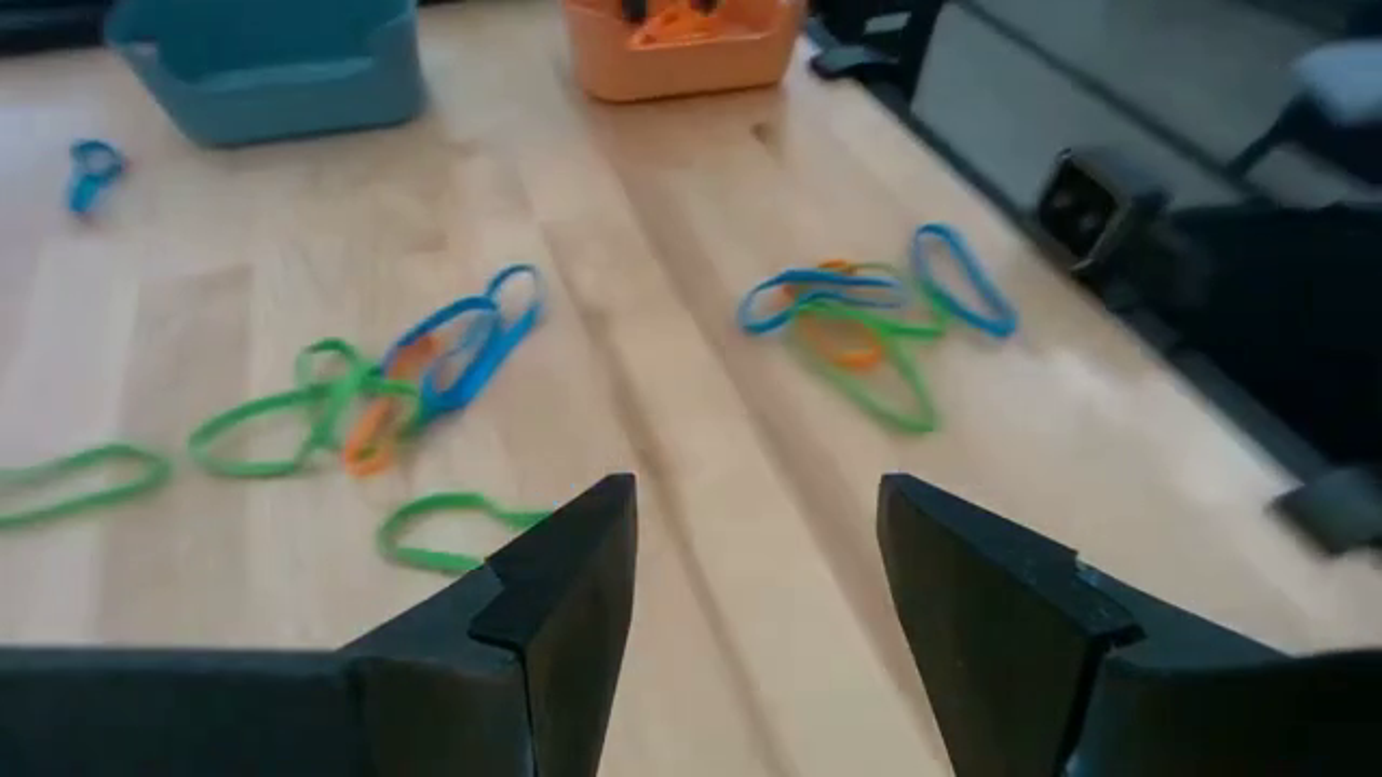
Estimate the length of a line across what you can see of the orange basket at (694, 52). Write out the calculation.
Real size ≈ 13.6 cm
Opposite edges: (573, 50), (791, 50)
Size in pixels = 791 - 573 = 218 px
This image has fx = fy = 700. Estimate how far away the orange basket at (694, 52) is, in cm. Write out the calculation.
Distance = focal length × real size / size in pixels = 700 × 13.6 / 218 = 43.7 cm
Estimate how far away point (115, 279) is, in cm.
32.9
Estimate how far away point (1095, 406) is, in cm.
29.0
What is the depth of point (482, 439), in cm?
27.3
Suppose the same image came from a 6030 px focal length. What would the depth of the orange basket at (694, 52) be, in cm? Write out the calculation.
Distance = focal length × real size / size in pixels = 6030 × 13.6 / 218 = 376.2 cm
